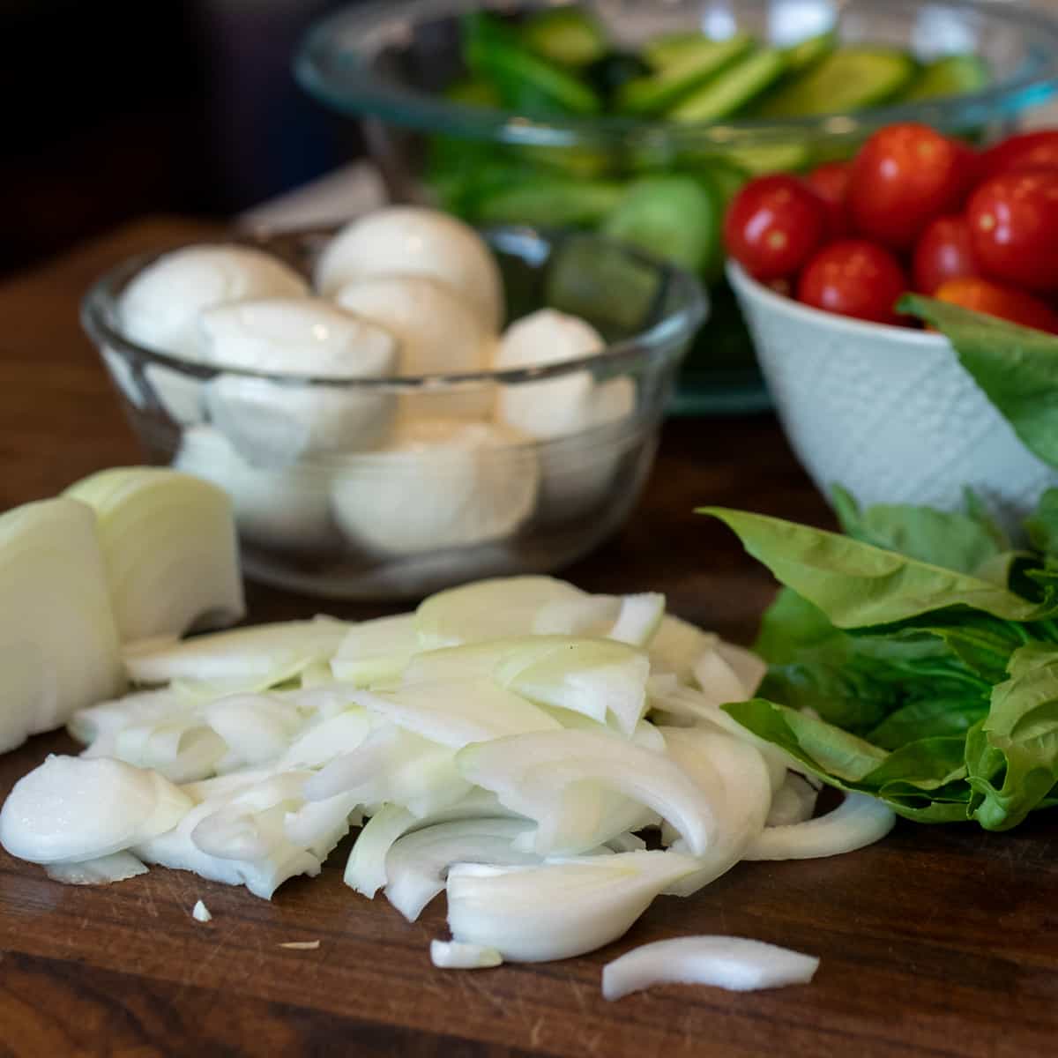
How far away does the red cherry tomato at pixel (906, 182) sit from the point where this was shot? 53.4 cm
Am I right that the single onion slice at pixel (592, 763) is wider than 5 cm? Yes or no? no
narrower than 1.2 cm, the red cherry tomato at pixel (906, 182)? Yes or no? no
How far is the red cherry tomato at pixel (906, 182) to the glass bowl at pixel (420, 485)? 13.5 cm
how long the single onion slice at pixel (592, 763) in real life 5.0 cm
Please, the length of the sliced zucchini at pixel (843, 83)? 4.8 cm
